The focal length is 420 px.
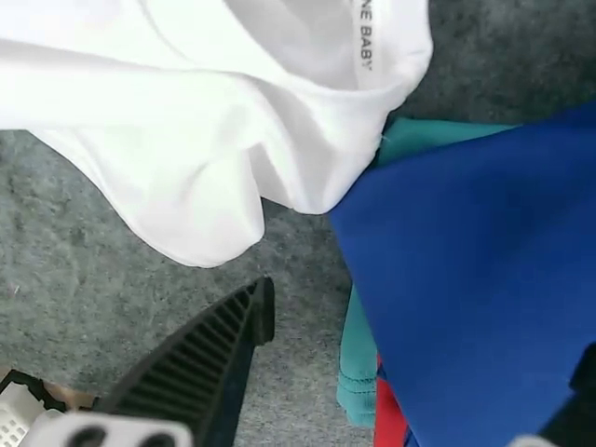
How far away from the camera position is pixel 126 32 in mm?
143

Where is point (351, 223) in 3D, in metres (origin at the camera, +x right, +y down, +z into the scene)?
(0.015, 0.000, 0.144)

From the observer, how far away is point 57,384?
9.57 inches

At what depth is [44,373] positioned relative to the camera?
9.45 inches

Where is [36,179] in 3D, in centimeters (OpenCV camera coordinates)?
(-11.6, -1.9, 18.0)

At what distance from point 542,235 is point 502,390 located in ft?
0.188

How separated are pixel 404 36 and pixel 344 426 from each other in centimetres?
21.2

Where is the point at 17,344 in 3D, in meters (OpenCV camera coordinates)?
(-0.159, 0.066, 0.231)

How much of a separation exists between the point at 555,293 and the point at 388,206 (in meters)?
0.053

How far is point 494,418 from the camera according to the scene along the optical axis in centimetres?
14.5

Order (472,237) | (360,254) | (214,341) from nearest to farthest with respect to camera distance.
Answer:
(214,341)
(472,237)
(360,254)

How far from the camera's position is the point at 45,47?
148mm

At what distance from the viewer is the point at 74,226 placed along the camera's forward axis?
19.1 centimetres

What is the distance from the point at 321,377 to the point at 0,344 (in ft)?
0.586

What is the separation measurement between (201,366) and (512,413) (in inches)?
4.31

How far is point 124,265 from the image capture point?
0.199 meters

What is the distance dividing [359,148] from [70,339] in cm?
18.8

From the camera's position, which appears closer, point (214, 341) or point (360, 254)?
point (214, 341)

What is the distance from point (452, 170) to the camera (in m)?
0.120

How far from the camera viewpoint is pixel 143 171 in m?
0.154

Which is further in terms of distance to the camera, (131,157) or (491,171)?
(131,157)

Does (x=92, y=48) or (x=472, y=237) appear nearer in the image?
(x=472, y=237)

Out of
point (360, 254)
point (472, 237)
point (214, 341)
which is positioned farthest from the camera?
point (360, 254)
